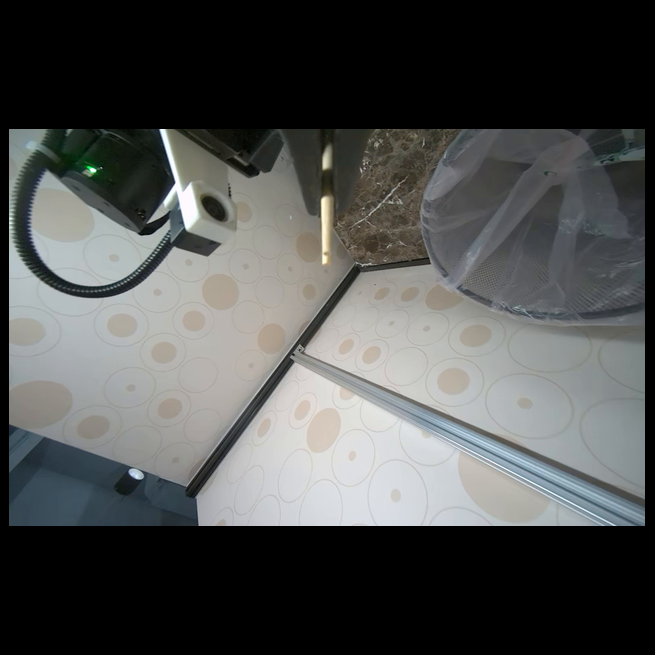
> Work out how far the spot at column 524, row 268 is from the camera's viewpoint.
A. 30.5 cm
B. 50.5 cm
A. 30.5 cm
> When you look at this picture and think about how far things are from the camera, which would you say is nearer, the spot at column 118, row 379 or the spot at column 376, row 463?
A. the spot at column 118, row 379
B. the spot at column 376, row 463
B. the spot at column 376, row 463
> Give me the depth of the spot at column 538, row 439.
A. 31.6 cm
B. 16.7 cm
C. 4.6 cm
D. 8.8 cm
A. 31.6 cm
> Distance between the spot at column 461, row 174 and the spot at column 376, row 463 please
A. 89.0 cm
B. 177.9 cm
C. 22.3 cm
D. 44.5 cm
D. 44.5 cm
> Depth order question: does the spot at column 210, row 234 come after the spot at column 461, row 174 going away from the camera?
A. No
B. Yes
A. No
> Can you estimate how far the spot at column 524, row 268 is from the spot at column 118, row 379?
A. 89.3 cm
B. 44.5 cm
A. 89.3 cm
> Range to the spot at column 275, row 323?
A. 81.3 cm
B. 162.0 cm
A. 81.3 cm
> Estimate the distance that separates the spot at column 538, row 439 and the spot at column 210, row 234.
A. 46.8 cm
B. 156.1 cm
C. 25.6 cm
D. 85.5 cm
A. 46.8 cm
